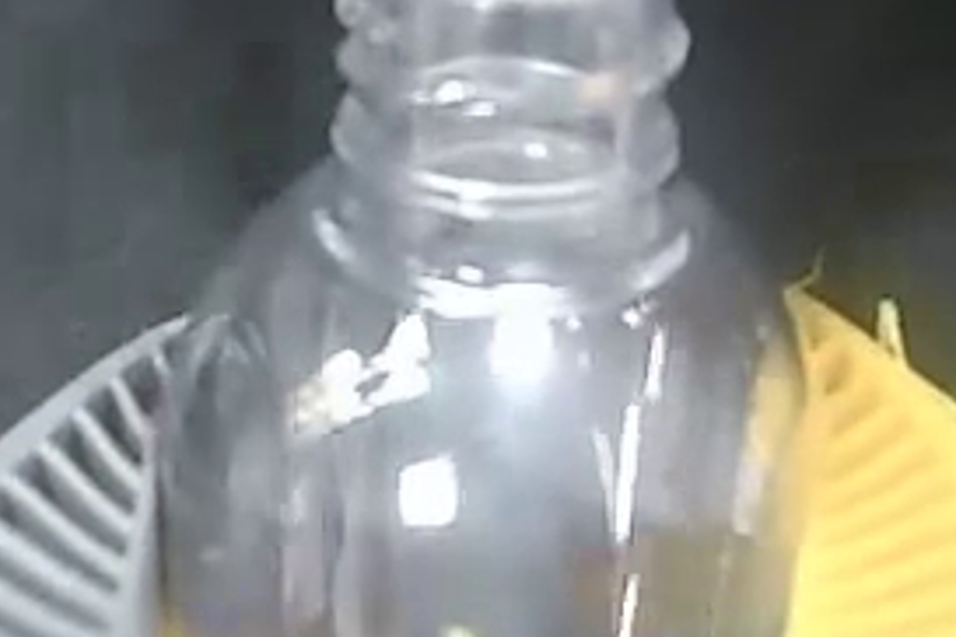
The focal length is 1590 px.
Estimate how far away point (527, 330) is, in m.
0.100
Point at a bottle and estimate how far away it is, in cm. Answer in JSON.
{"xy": [485, 523], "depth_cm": 9.6}
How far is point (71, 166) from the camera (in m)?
0.124
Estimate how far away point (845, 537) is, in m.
0.103
